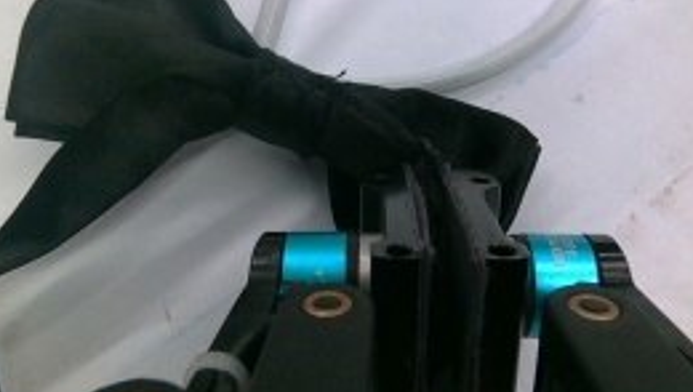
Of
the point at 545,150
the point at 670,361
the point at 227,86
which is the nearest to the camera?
the point at 670,361

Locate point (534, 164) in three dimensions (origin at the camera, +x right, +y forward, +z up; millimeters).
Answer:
(38, 114, 6)

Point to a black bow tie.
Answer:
(203, 78)

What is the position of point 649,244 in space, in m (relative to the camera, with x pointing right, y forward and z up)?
(0.063, 0.118, -0.010)

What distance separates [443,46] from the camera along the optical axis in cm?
13.5

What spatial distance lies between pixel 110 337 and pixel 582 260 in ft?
0.287

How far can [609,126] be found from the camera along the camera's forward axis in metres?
0.127

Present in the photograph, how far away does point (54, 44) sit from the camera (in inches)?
4.04

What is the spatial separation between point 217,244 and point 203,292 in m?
0.010

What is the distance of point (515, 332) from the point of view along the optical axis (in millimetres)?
76

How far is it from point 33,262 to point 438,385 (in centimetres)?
8.6

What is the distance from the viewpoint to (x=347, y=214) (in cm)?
10.4

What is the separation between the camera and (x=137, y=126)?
0.333 ft

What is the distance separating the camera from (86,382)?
11.1 centimetres

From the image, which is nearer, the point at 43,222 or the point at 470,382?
the point at 470,382

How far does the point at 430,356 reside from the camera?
0.082 meters

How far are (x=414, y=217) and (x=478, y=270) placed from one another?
0.050ft

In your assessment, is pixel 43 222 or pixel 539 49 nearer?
pixel 43 222
